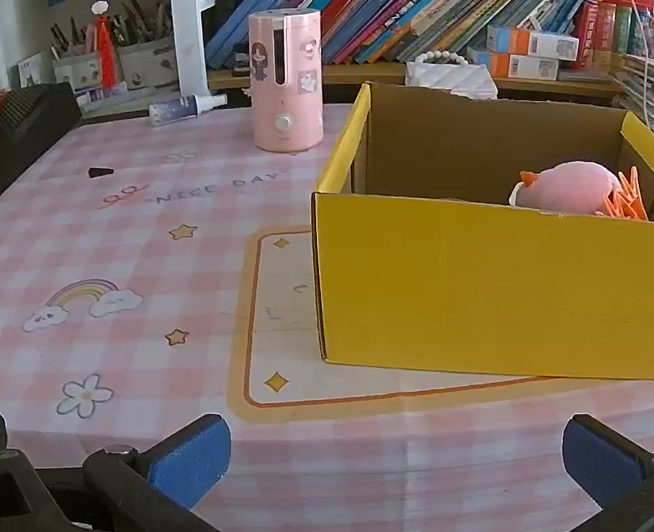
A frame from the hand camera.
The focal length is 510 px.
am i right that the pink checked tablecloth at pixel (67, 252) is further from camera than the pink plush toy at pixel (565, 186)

Yes.

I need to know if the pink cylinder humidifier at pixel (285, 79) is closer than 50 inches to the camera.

Yes.

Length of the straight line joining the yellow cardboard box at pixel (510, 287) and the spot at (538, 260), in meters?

About 0.022 meters.

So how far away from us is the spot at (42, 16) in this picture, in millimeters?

I'd estimate 903 millimeters.

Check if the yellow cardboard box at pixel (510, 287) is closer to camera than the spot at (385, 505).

Yes.

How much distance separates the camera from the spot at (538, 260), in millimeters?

Its depth is about 251 millimeters.

